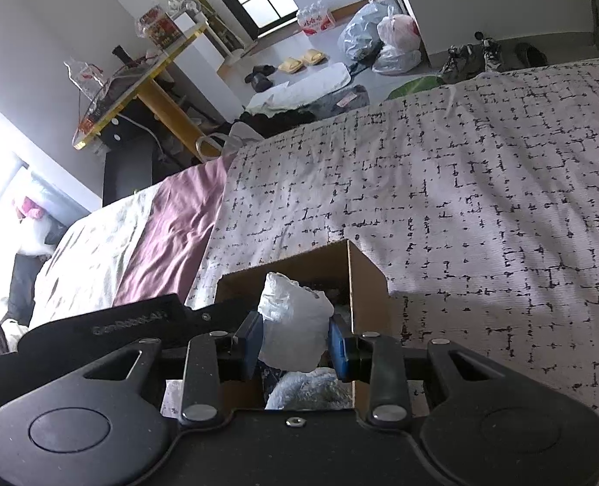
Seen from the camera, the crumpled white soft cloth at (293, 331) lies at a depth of 129 millimeters.
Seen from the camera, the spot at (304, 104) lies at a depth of 1489 millimeters.
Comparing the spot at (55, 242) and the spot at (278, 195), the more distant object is the spot at (55, 242).
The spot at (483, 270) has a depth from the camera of 284 millimeters.
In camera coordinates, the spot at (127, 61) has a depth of 790 millimeters.
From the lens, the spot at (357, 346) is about 96 millimeters away.
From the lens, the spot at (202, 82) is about 1534 millimeters away.
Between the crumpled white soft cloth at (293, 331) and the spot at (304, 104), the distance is 1537 millimeters.
